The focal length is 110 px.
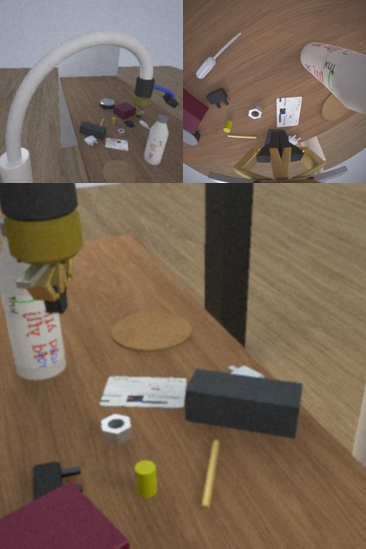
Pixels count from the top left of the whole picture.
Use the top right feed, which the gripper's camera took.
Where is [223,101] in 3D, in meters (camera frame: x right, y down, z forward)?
(-0.103, 0.021, 0.198)

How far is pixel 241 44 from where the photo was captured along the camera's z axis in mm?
158

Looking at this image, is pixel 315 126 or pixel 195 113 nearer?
pixel 195 113

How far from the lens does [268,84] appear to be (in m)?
0.199

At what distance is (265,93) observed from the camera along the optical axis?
208 millimetres

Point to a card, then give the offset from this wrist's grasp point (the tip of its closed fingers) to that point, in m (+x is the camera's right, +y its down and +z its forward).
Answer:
[288, 111], offset (0.027, -0.002, 0.129)

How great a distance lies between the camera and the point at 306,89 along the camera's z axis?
21.1 centimetres

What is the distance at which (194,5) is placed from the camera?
0.349 ft

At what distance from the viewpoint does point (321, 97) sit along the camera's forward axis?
225mm

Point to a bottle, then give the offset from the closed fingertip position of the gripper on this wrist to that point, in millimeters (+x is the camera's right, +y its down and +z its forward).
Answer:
(351, 79), offset (56, -56, -36)

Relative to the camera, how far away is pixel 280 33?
0.157m

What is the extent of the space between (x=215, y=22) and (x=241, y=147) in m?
0.339

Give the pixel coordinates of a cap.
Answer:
[228,126]

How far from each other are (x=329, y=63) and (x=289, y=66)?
9.6 cm

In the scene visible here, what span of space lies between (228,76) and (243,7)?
12.6 cm

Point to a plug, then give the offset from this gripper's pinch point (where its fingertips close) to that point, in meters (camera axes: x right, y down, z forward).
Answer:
(217, 97), offset (-0.114, -0.035, 0.082)

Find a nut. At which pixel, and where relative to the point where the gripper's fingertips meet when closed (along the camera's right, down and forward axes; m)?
(255, 114), offset (-0.045, 0.004, 0.119)

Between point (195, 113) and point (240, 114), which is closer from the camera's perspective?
point (195, 113)

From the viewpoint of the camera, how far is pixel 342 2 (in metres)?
0.126

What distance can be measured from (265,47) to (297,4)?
0.095 metres

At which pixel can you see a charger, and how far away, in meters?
[293,140], 0.274 meters

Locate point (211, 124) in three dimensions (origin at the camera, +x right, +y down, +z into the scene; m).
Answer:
(-0.166, 0.087, 0.239)
